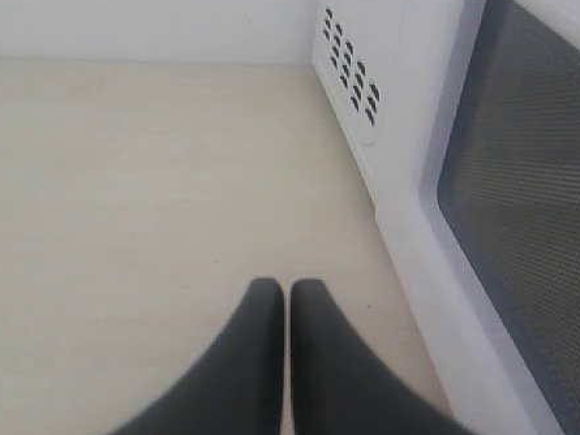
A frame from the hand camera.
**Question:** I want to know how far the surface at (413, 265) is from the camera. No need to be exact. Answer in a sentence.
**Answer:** The surface at (413, 265) sits about 369 mm away.

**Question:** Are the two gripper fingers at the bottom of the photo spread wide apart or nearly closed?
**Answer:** The gripper fingers are nearly closed.

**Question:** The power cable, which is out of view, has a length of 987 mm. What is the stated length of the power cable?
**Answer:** The stated length of the power cable is 987 mm.

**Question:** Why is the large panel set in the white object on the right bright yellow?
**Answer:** It is dark grey, not yellow.

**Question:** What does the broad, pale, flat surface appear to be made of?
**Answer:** It appears to be made of wood or a wood-like laminate.

